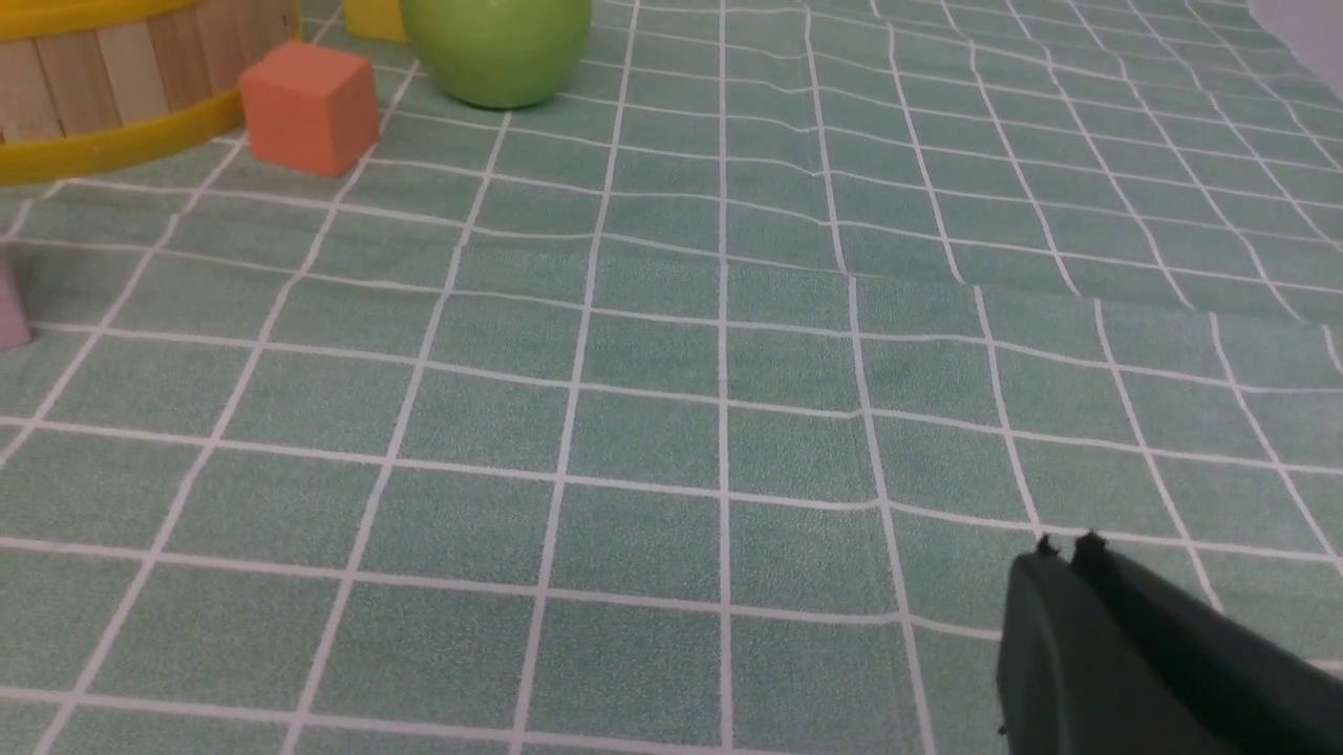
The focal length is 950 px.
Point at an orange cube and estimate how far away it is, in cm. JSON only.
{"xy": [310, 104], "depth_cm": 35.0}
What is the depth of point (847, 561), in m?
0.269
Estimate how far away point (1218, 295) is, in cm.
39.9
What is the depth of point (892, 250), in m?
0.390
